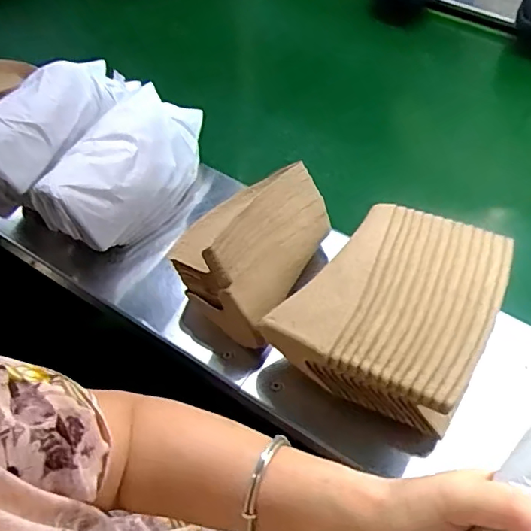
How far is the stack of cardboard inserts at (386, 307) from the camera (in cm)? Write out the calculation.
Edge pixels: (266, 314), (461, 399)
Physical span ≈ 20.6 cm
Apparent span = √((461 − 266)² + (399 − 314)²) = 213 px
Focal length ≈ 550 px
Depth = focal length × physical span ÷ apparent span = 550 × 20.6 ÷ 213 = 53.2 cm
